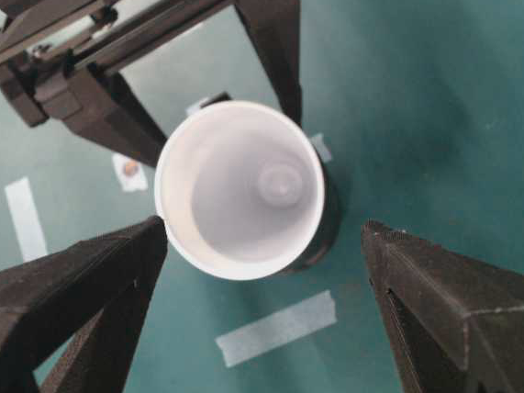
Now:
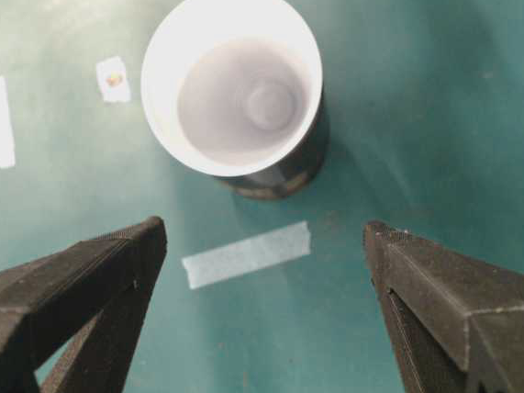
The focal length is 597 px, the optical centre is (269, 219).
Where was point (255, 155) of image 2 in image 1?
[272, 244]
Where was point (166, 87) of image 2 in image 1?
[181, 194]
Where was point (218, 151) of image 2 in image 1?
[237, 244]
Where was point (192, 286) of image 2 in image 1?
[228, 365]
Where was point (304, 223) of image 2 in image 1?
[327, 292]
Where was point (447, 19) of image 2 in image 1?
[441, 76]
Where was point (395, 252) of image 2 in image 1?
on the gripper
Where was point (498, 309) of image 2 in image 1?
on the gripper
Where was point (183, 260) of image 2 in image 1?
[218, 340]
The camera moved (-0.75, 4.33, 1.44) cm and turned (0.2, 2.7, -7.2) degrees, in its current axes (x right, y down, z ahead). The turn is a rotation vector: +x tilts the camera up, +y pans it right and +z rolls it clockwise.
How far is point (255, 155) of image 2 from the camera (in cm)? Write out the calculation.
In image 1: (272, 244)
Lens distortion: small
Without the rotation = (272, 244) rotated by (-0.2, -2.7, 7.2) degrees = (241, 245)
Shift in y = 245 - 155 = 90 px
Pixels from centre = 245 - 219 = 26 px
Depth = (focal length * move down - pixels from centre * move ahead) / shift = (597 * 4.33 - 26 * 1.44) / 90 = (2585.01 - 37.44) / 90 = 2547.57 / 90 = 28.3 cm
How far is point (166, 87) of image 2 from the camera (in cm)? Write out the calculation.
In image 1: (181, 194)
Lens distortion: small
Without the rotation = (181, 194) rotated by (-0.2, -2.7, 7.2) degrees = (156, 183)
Shift in y = 183 - 87 = 96 px
Pixels from centre = 183 - 219 = -36 px
Depth = (focal length * move down - pixels from centre * move ahead) / shift = (597 * 4.33 - (-36) * 1.44) / 96 = (2585.01 - (-51.84)) / 96 = 2636.85 / 96 = 27.5 cm
